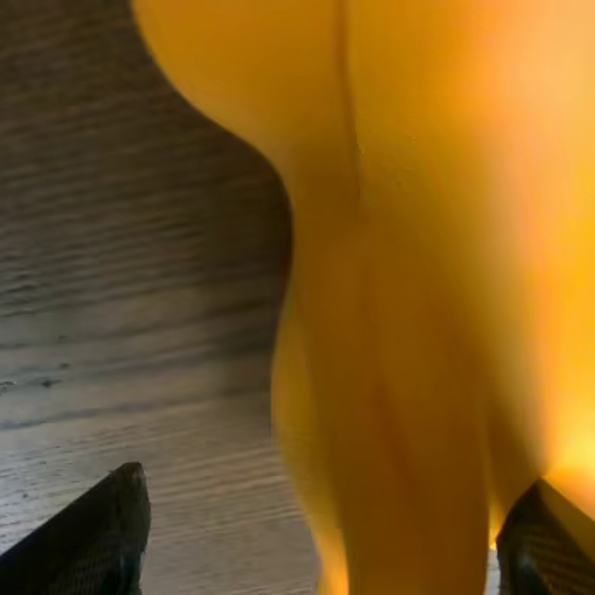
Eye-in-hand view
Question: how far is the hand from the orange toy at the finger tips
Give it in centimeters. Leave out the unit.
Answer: 6.6

